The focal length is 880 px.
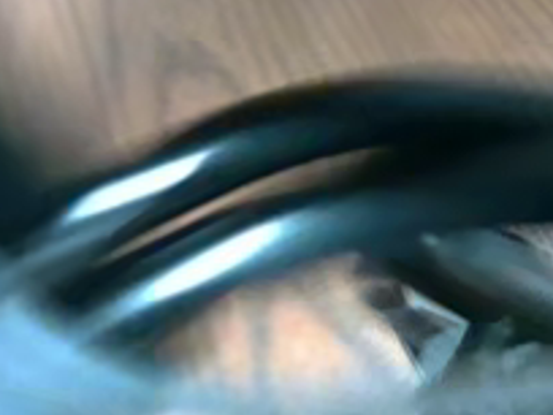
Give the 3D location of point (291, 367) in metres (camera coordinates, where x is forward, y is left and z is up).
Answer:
(0.312, -0.007, -0.053)

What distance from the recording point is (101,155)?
1.387ft

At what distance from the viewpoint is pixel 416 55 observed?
268mm

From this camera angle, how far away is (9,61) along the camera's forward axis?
0.513 m

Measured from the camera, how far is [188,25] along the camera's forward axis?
374 millimetres

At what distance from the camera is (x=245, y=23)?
1.119ft

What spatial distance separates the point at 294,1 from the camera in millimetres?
319

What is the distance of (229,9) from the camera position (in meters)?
0.351

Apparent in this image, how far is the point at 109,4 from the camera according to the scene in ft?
1.407

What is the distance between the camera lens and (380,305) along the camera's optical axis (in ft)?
0.910
